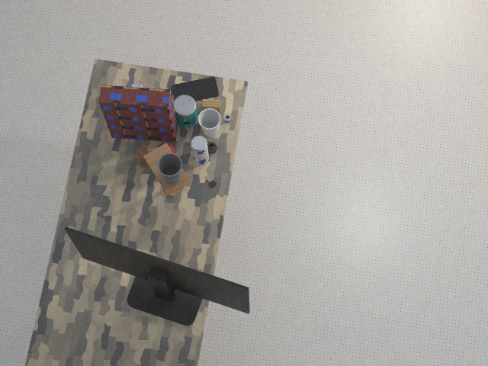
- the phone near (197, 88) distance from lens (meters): 3.5
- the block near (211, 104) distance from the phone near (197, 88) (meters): 0.1
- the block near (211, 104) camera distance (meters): 3.4
